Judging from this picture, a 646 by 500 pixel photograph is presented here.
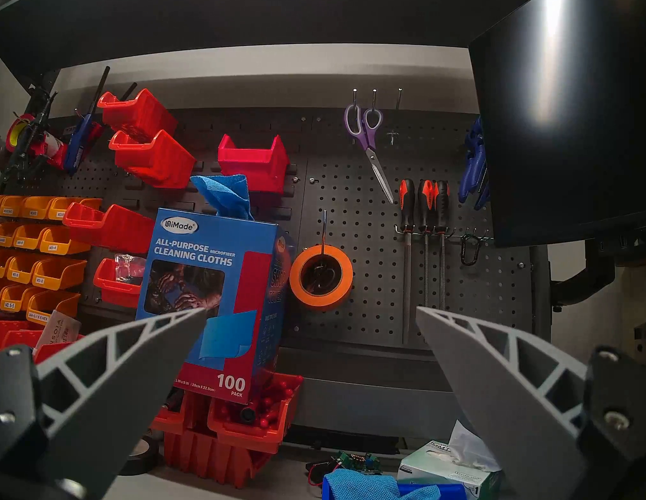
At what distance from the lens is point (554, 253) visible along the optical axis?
2.220ft

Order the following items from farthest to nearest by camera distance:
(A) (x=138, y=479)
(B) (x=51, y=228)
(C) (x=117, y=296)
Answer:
1. (B) (x=51, y=228)
2. (C) (x=117, y=296)
3. (A) (x=138, y=479)

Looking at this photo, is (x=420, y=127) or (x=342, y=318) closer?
(x=342, y=318)

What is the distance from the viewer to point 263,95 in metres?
0.824

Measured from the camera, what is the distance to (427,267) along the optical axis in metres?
0.578

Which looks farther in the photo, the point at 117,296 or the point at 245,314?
the point at 117,296

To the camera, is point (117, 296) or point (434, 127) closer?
point (117, 296)

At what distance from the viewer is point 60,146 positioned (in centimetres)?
67.1

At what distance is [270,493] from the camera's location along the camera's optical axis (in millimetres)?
424

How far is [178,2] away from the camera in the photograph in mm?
580

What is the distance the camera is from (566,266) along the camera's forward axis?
0.668m

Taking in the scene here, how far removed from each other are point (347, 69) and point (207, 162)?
473 mm

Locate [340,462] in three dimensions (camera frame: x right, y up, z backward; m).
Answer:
(0.028, -0.318, -0.449)

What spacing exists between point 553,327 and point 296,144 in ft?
2.348

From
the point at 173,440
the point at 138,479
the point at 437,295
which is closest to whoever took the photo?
the point at 138,479

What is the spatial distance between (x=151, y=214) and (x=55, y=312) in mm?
279

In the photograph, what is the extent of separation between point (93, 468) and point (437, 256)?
59.1cm

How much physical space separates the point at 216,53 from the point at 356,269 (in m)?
0.801

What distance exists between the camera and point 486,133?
44.2 centimetres

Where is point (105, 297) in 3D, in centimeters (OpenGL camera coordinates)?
(-36.4, -8.3, -48.5)

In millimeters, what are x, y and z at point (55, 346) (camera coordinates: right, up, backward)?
(-468, -177, -475)

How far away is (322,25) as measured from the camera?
64.6 centimetres

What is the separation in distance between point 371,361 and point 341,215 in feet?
0.932
